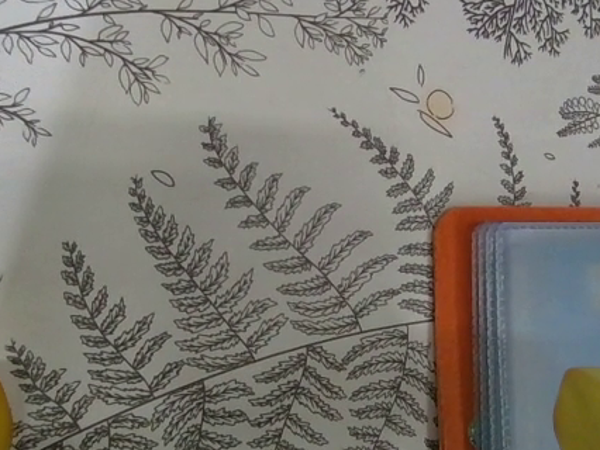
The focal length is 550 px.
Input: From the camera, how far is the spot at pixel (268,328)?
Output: 11.7 cm.
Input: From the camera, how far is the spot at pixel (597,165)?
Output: 14.8 cm.
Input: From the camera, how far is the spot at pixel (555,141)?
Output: 14.4 cm.
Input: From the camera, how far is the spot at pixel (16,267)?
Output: 10.1 cm.
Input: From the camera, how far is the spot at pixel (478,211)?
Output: 13.2 cm.
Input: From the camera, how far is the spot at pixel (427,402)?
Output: 12.9 cm.
